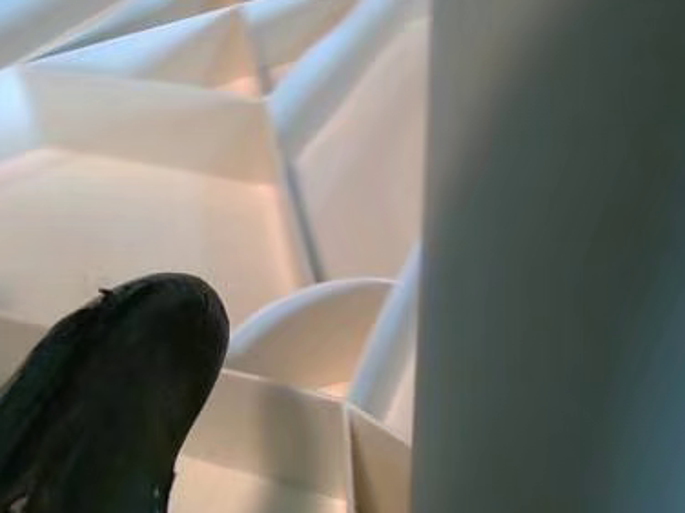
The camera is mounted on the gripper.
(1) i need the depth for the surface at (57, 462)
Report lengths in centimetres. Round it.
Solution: Approx. 6 centimetres.
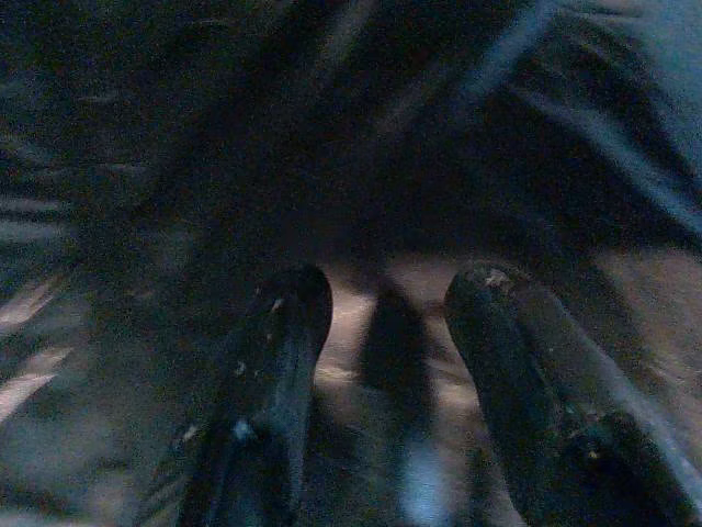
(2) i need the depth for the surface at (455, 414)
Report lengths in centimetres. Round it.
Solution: Approx. 11 centimetres.
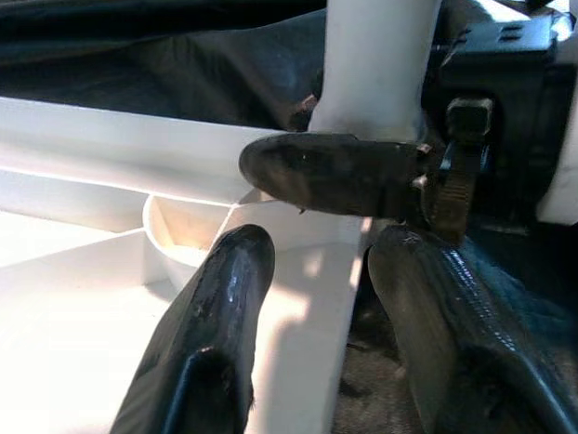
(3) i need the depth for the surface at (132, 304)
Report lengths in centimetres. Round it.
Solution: Approx. 19 centimetres.
